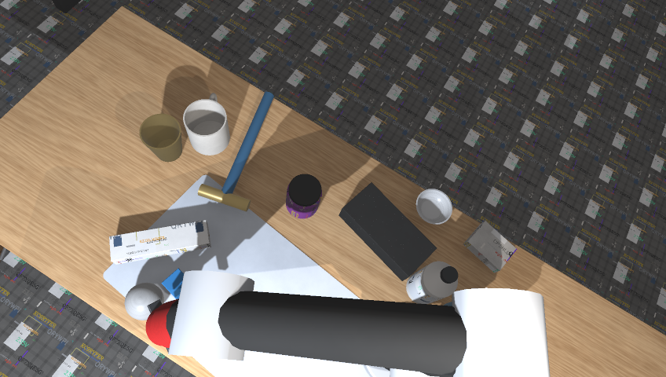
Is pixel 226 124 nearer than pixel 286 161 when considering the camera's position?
Yes

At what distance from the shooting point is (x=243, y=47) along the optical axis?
6.819 ft

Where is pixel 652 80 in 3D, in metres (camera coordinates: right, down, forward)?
(1.609, -0.544, 2.327)

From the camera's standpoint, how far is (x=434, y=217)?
1.060 m

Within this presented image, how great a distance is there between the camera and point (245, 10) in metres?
2.151

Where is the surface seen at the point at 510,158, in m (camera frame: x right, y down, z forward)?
(0.793, -0.135, 2.057)

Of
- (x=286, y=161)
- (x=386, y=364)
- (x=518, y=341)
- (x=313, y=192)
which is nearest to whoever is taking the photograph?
(x=518, y=341)

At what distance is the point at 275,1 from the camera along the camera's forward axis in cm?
219.3

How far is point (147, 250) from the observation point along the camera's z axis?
91.7 centimetres

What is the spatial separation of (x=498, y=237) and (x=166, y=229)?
0.717 meters

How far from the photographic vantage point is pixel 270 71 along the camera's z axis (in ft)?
6.737

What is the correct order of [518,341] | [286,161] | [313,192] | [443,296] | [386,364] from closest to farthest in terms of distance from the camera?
1. [518,341]
2. [386,364]
3. [443,296]
4. [313,192]
5. [286,161]

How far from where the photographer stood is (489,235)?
1.035 meters

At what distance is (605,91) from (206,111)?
6.747 ft

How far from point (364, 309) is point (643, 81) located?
2.426 m

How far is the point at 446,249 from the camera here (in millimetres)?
1041

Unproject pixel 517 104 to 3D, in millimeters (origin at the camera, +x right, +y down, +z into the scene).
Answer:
(867, -392, 2165)

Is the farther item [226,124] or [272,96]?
[272,96]

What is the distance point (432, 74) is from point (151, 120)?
1.516 meters

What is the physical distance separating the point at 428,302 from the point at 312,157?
0.413 m

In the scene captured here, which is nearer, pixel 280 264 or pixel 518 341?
pixel 518 341

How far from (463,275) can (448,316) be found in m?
0.527

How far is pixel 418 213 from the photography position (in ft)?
3.395
